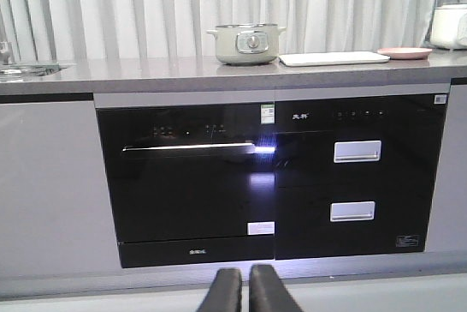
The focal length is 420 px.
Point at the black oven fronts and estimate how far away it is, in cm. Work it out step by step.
Location: (183, 197)
Endpoints: (109, 188), (436, 171)
Span in pixels = √((436 - 109)² + (188 - 171)²) = 327 px
True span ≈ 115.9 cm
Depth = focal length · true span / span in pixels = 420 · 115.9 / 327 = 148.9 cm
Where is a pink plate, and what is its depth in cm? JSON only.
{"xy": [404, 53], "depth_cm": 153.3}
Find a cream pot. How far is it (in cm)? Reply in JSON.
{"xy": [245, 43], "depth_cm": 148.9}
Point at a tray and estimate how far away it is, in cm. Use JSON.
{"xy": [334, 58], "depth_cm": 156.8}
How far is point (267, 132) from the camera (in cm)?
143.1
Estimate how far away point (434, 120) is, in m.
1.450
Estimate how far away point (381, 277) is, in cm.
168.0
